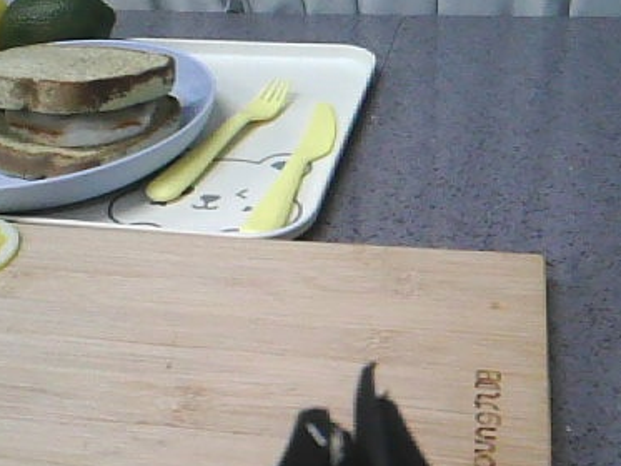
Query: The spot at <573, 112> or the spot at <280, 260>: which one is nearer the camera? Answer in JSON.
Result: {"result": "spot at <280, 260>"}
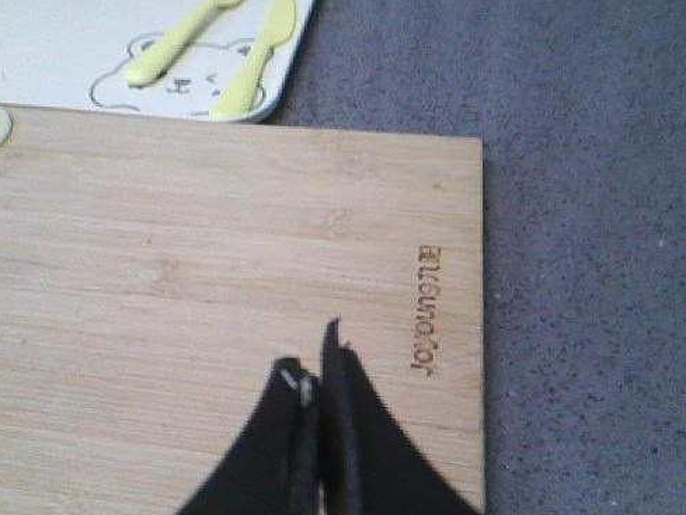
Query: The spot at <357, 503> or the spot at <16, 484>: which one is nearer the camera? Answer in JSON.
Result: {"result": "spot at <357, 503>"}
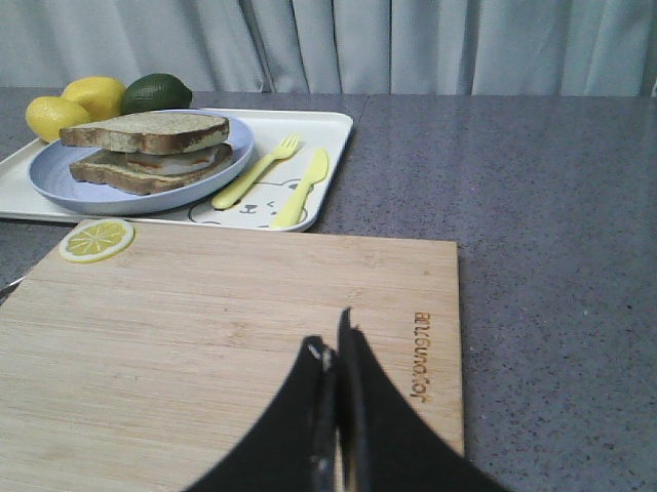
Query: The spot at <337, 167> or the spot at <366, 409>: which one is nearer the camera? Answer in JSON.
Result: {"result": "spot at <366, 409>"}
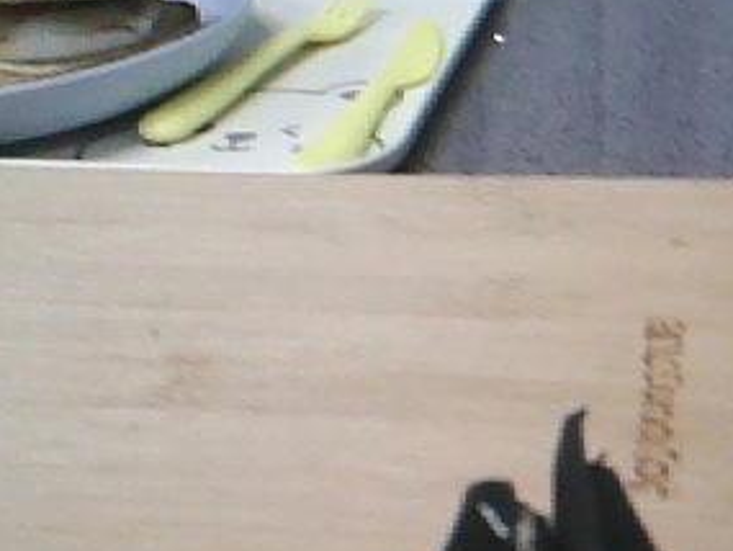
Query: The spot at <140, 73> or the spot at <271, 485>: which one is nearer the camera? Answer in JSON.
Result: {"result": "spot at <271, 485>"}
